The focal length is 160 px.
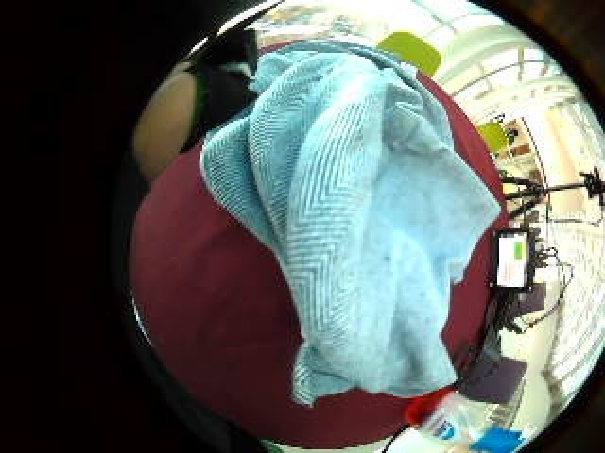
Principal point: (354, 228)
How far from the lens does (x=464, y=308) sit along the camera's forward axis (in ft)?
0.61

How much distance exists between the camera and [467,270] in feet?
0.65

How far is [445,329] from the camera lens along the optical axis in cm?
16.2

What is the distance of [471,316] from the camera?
7.73 inches

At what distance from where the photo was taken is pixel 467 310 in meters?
0.19

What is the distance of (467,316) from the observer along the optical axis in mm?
190

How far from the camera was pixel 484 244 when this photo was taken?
241 mm

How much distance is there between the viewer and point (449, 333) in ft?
0.54

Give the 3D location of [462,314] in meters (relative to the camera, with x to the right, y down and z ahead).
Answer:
(0.172, 0.138, 0.183)

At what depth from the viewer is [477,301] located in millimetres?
208
